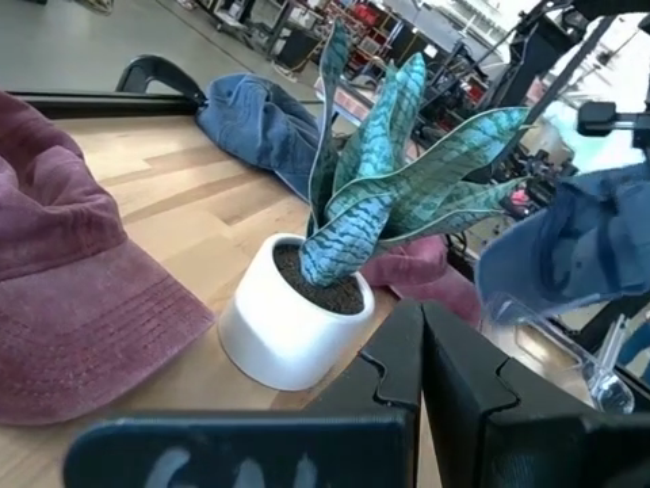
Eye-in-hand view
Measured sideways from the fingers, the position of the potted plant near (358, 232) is three centimetres to the left.
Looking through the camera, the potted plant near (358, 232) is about twenty-eight centimetres away.
